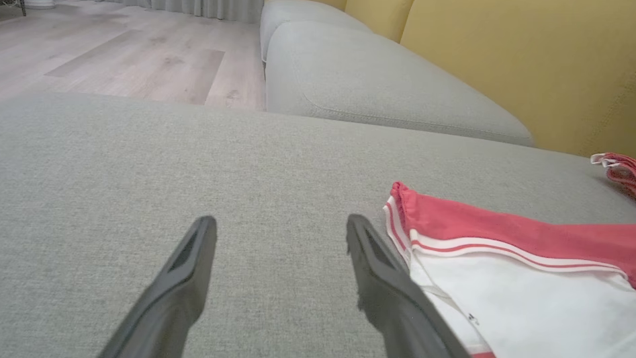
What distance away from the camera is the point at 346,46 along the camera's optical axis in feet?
3.439

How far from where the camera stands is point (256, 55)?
90.09 inches

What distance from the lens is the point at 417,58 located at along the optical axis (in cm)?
115.3

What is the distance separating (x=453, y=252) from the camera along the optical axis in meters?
0.243

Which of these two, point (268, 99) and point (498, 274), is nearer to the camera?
point (498, 274)

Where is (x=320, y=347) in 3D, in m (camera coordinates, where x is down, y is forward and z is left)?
(0.095, 0.180, -0.001)

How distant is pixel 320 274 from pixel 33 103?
0.405m

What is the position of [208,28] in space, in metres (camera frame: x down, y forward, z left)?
(-1.299, 2.801, 0.945)

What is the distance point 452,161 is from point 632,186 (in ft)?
0.798

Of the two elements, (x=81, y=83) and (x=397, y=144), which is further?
(x=81, y=83)

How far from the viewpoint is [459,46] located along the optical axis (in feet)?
3.850

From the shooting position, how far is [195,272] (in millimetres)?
77

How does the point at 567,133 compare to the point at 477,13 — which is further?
the point at 477,13

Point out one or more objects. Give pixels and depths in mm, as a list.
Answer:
- garment (521, 244): 263 mm

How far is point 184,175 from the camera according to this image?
276mm

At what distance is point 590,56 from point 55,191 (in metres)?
0.953

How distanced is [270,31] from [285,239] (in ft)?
5.629

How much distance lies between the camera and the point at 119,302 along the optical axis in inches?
6.72
